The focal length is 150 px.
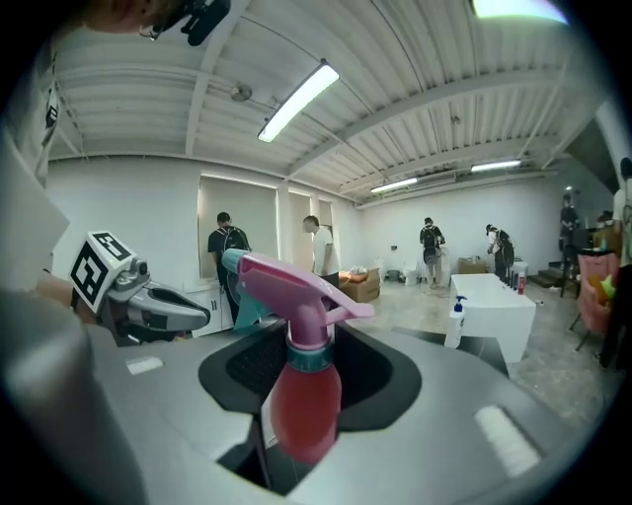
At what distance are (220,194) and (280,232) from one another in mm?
1360

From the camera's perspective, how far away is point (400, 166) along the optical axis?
109.33 inches

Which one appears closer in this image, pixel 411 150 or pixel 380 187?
pixel 411 150

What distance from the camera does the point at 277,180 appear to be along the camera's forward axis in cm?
297.8

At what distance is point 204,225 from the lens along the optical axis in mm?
2087

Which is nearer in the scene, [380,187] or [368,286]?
[368,286]

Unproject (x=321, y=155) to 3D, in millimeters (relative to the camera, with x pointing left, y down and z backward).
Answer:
(-113, -1554, -2216)

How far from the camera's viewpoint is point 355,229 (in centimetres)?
485.7

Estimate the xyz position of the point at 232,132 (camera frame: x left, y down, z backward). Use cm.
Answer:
(115.3, -164.3, -161.4)

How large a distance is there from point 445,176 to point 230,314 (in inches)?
205.37

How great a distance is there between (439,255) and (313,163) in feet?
11.03

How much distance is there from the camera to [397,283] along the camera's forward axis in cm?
390.5

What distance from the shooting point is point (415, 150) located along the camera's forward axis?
7.279 ft

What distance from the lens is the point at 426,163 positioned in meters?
2.38

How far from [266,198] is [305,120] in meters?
1.68

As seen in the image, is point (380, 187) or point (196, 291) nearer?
point (196, 291)

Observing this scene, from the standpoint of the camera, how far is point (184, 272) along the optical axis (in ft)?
5.78

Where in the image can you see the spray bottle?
[304, 390]
